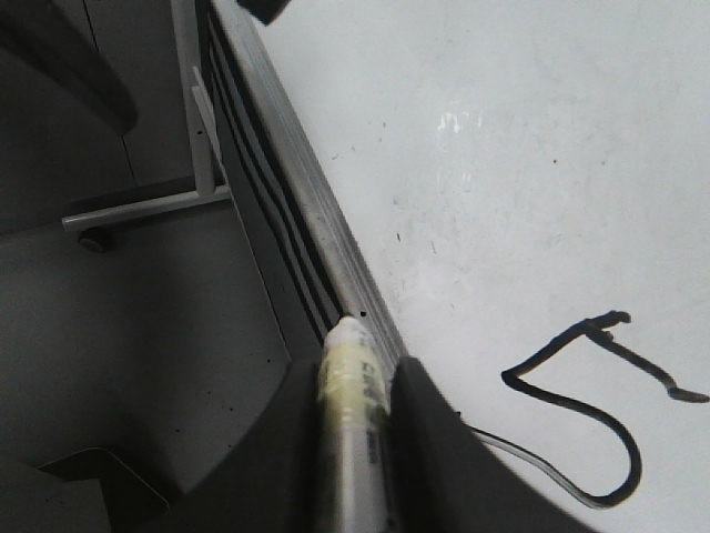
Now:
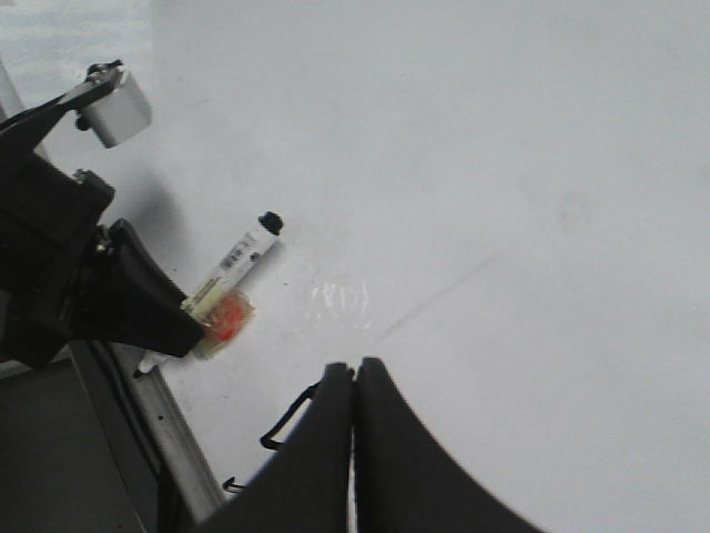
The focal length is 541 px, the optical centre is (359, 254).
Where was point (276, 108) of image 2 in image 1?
out of view
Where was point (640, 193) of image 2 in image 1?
out of view
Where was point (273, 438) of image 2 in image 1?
[520, 375]
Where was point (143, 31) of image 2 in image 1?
out of view
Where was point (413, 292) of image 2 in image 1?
out of view
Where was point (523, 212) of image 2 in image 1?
out of view
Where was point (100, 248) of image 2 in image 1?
moved
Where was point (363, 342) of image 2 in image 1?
[691, 268]
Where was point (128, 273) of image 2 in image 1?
moved
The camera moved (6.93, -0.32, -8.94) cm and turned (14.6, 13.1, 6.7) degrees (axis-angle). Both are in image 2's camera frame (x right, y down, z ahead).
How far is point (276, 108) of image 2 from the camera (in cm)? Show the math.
Same point in image 1: out of view, so can't triangulate
Depth by eye ≈ 37.7 cm
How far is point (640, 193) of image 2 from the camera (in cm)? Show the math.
Same point in image 1: out of view, so can't triangulate
Depth by eye ≈ 26.2 cm
